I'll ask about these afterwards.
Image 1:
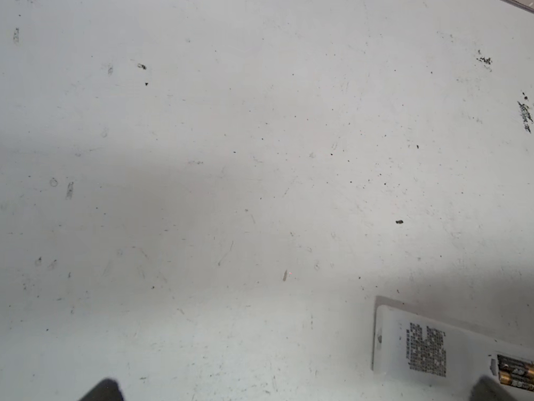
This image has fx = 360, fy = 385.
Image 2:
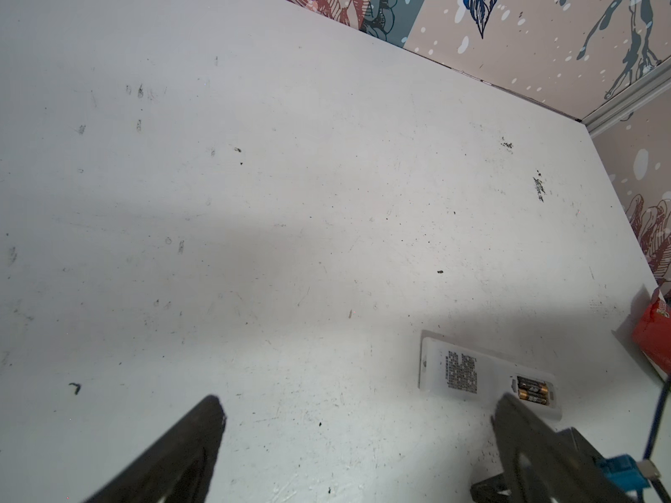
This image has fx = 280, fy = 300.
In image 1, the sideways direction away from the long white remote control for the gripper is left.
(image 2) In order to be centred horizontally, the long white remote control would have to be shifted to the left.
